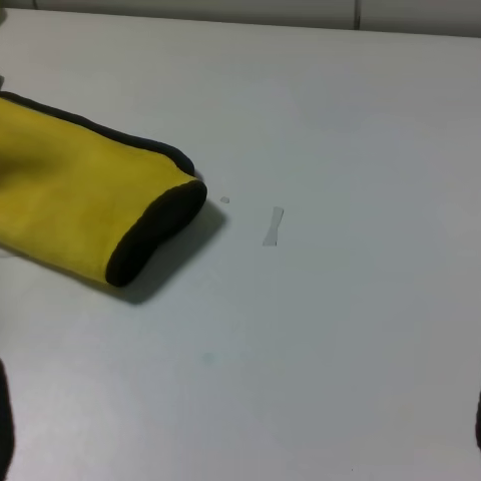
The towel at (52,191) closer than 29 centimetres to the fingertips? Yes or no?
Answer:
No.
